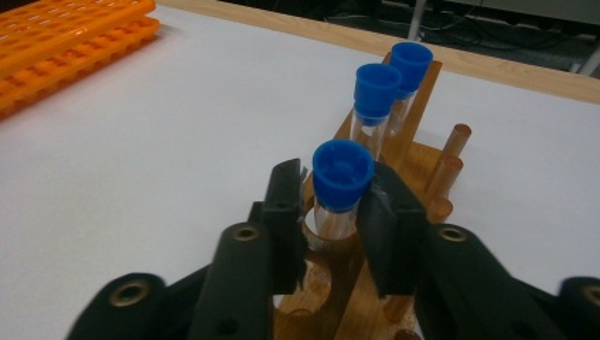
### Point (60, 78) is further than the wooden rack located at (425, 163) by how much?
9.6 centimeters.

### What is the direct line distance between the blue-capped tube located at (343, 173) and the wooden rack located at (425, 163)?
16.4 centimeters.

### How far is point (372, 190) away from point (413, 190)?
14.4 centimeters.

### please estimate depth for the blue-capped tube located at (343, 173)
8.6 centimeters.

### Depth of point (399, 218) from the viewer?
7.1 centimeters.

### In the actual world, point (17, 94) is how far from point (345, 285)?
37.3 centimeters.

